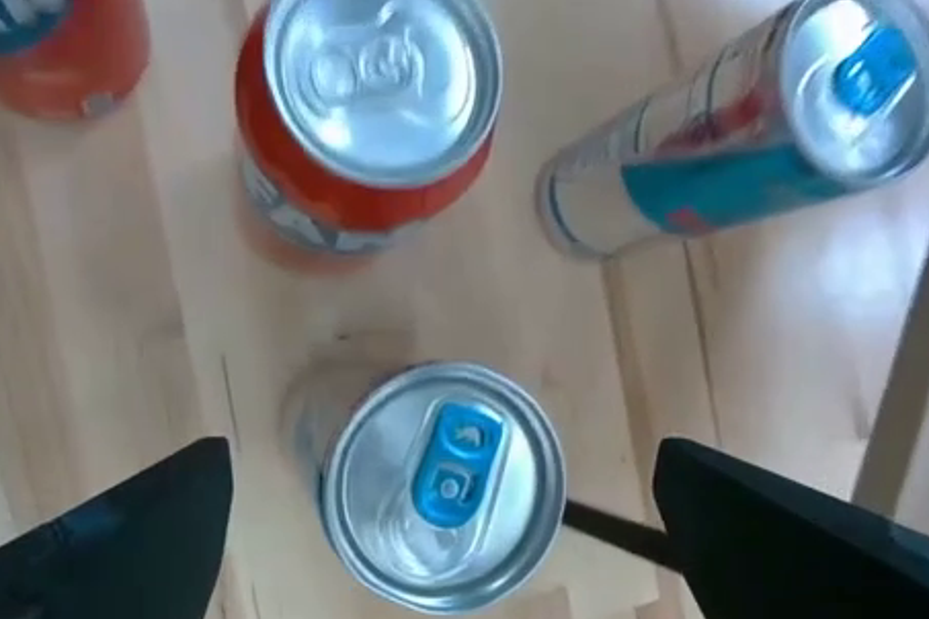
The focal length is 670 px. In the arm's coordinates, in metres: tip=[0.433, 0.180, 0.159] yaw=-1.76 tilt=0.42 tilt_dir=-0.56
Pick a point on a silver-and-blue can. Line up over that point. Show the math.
Silver-and-blue can: pixel (443, 484)
Spot straight below the gripper: (429, 452)
Gap right in the image: about 0.003 m
Gap up in the image: about -0.006 m
Image right, in the arm's axes = (cos(yaw), sin(yaw)) = (cos(-1.76), sin(-1.76)) = (-0.188, -0.982)
Image up, in the arm's axes = (-sin(yaw), cos(yaw)) = (0.982, -0.188)
Move = gap right * image right + gap up * image up = 0.003 * (-0.188, -0.982) + (-0.006) * (0.982, -0.188) = (-0.006, -0.002) m
Goal = tip + move = (0.433, 0.180) + (-0.006, -0.002) = (0.427, 0.178) m
Distance to move = sqrt((-0.006)^2 + (-0.002)^2) = 0.006 m
Lined up already (within 0.02 m)? 0.006 < 0.02, so yes
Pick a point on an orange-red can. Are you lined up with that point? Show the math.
Orange-red can: pixel (368, 119)
Spot straight below the gripper: (429, 452)
Gap right in the image: about -0.012 m
Gap up in the image: about 0.071 m
Image right, in the arm's axes = (cos(yaw), sin(yaw)) = (cos(-1.76), sin(-1.76)) = (-0.188, -0.982)
Image up, in the arm's axes = (-sin(yaw), cos(yaw)) = (0.982, -0.188)
Move = gap right * image right + gap up * image up = -0.012 * (-0.188, -0.982) + 0.071 * (0.982, -0.188) = (0.072, -0.002) m
Goal = tip + move = (0.433, 0.180) + (0.072, -0.002) = (0.505, 0.178) m
Distance to move = sqrt(0.072^2 + (-0.002)^2) = 0.072 m
Lined up (within 0.02 m)? 0.072 >= 0.02, so no
